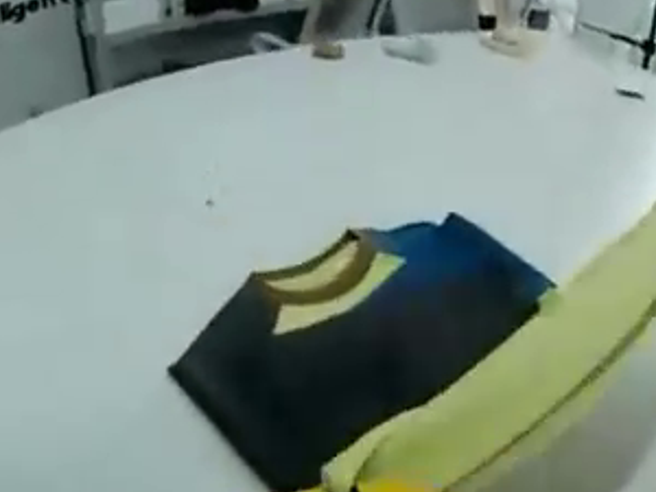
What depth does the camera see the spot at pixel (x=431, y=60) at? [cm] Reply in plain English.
111.1 centimeters, roughly.
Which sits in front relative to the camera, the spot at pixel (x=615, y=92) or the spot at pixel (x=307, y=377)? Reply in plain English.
The spot at pixel (x=307, y=377), by the look of it.
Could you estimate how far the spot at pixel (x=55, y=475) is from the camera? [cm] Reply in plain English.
27.6 centimeters.
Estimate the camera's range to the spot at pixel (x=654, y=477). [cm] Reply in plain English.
27.1 centimeters or so.
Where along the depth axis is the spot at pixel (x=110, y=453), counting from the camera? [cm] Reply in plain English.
That's 29.6 centimeters.
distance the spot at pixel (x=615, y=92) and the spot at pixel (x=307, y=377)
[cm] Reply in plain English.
About 127.3 centimeters, straight-line.
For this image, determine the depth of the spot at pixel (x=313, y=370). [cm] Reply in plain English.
I'd say 35.6 centimeters.
